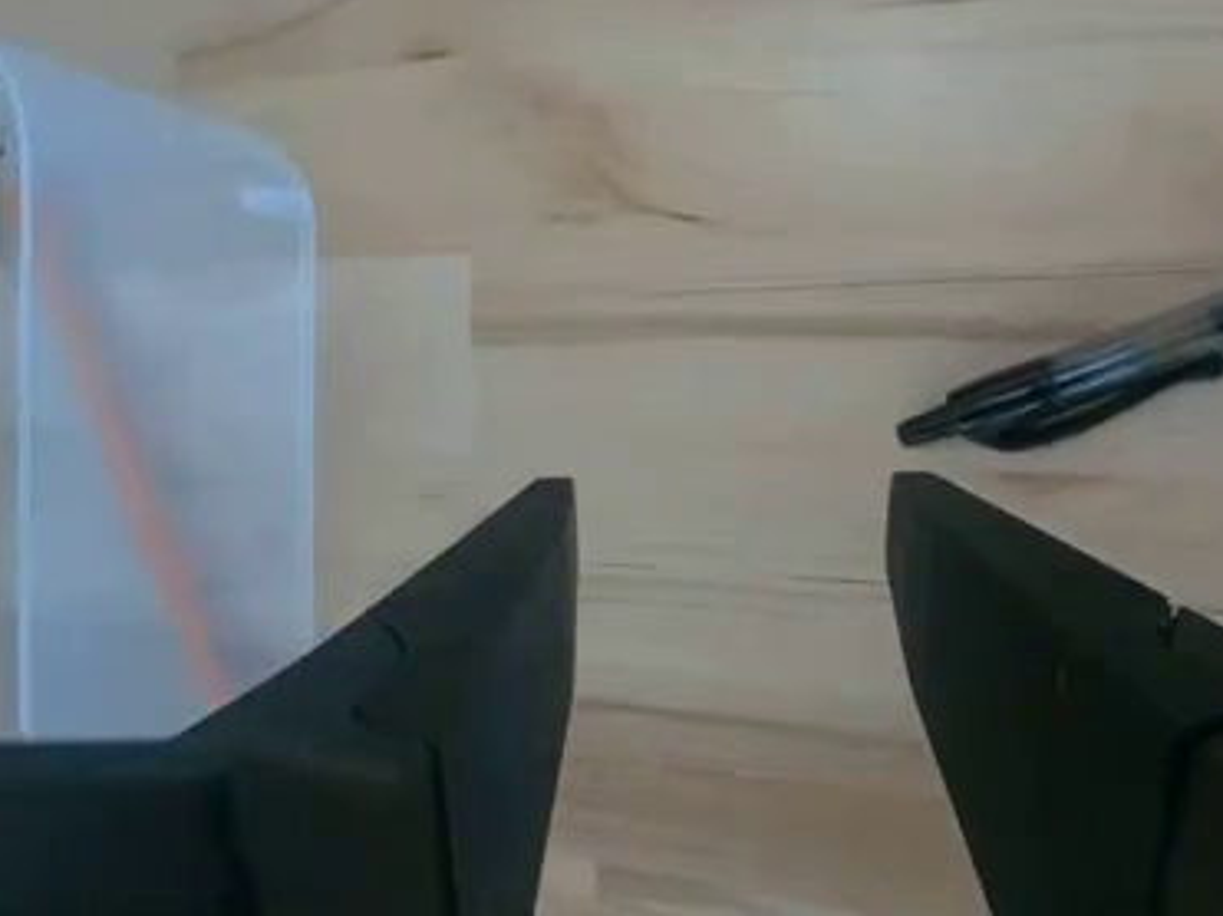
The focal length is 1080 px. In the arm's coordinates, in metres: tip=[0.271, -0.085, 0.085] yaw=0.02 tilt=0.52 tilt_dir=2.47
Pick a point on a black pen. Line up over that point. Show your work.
Black pen: pixel (1036, 403)
Going straight down, the gripper lands at: (908, 411)
Error right in the image ~ 0.023 m
Error up in the image ~ 0.003 m
Image right, in the arm's axes = (cos(yaw), sin(yaw)) = (cos(0.02), sin(0.02)) = (1.000, 0.020)
Image up, in the arm's axes = (-sin(yaw), cos(yaw)) = (-0.020, 1.000)
Move = error right * image right + error up * image up = 0.023 * (1.000, 0.020) + 0.003 * (-0.020, 1.000) = (0.023, 0.003) m
Goal = tip + move = (0.271, -0.085) + (0.023, 0.003) = (0.294, -0.082) m
Distance to move = sqrt(0.023**2 + 0.003**2) = 0.023 m
Lined up before the move (within 0.02 m)? 0.023 >= 0.02, so no
